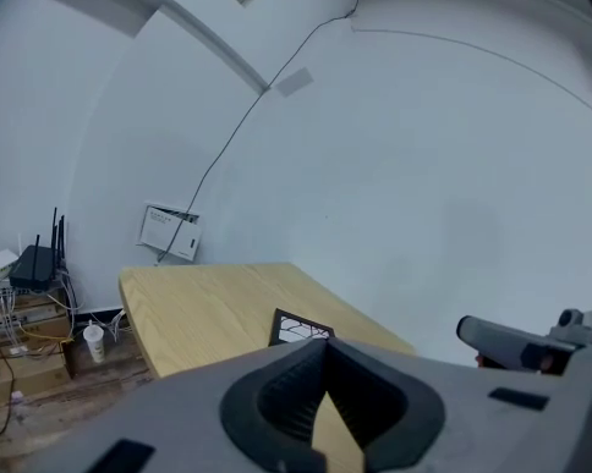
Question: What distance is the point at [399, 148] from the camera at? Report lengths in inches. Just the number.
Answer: 23.4

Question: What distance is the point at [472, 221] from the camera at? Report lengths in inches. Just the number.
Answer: 17.6

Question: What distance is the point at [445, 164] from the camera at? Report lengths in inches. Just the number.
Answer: 19.8

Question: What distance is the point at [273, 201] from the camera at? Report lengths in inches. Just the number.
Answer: 34.1

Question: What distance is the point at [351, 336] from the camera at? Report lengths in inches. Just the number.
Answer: 17.6

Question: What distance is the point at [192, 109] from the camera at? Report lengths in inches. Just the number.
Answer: 27.3

